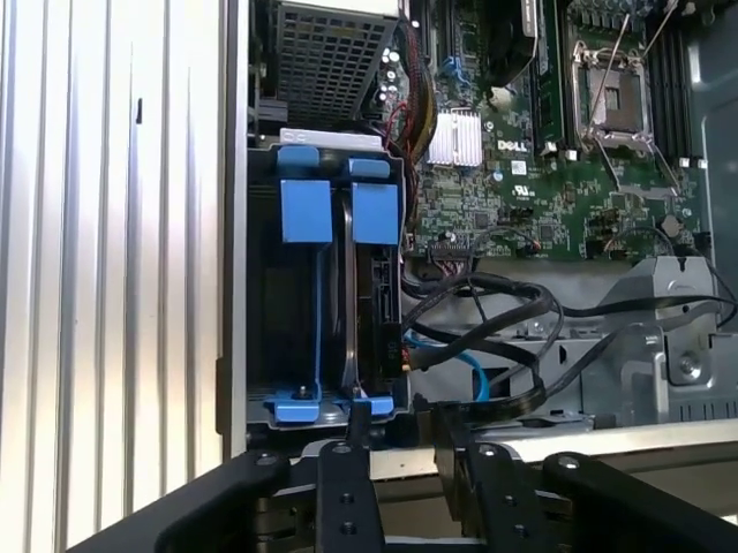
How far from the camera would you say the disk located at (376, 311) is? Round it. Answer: Approximately 20 cm.
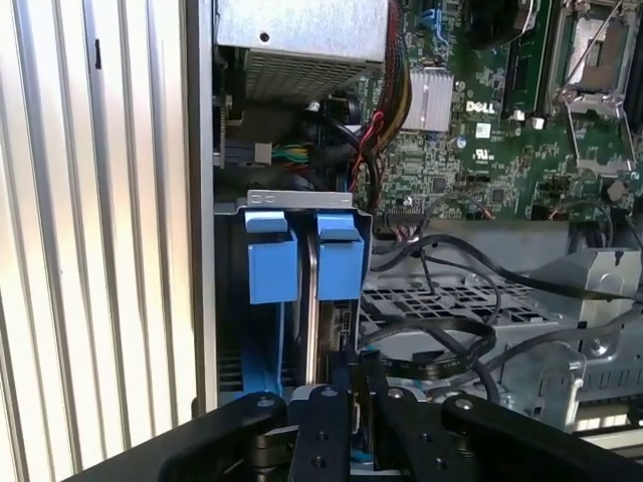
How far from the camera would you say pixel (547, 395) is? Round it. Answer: Approximately 24 cm.
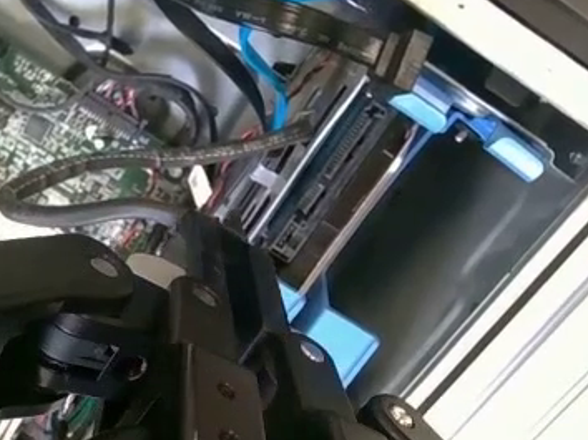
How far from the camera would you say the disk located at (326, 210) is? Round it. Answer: Approximately 21 cm.
